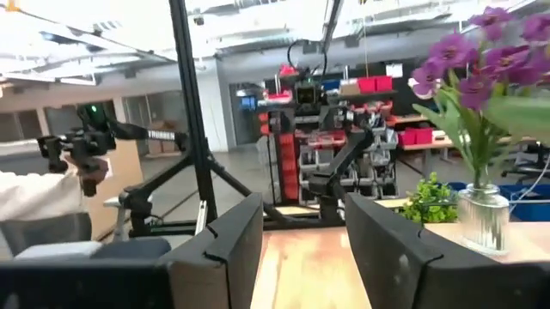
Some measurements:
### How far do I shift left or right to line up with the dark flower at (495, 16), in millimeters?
right by 206

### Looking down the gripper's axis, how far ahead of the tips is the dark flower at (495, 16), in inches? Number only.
8.2

